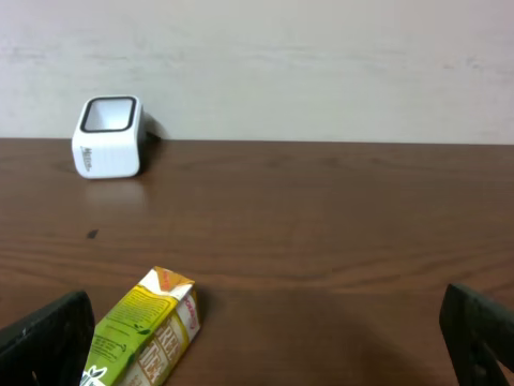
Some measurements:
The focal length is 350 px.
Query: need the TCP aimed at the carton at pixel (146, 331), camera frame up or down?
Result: Down.
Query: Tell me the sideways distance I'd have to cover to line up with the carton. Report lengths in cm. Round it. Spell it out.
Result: Seven centimetres left.
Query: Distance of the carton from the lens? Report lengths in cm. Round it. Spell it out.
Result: Twenty-one centimetres.
